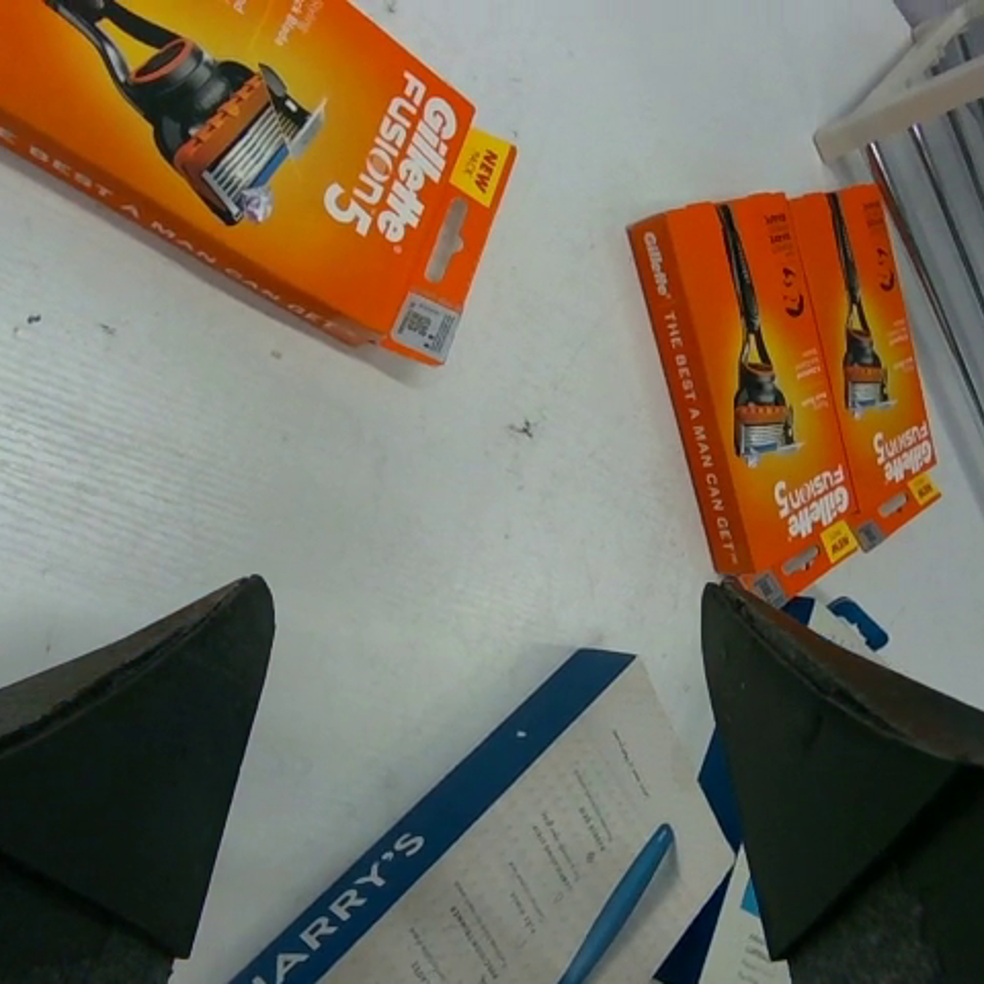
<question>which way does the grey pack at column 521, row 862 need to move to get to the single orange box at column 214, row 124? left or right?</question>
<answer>left</answer>
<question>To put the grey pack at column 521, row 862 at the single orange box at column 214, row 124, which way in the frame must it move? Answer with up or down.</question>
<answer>up</answer>
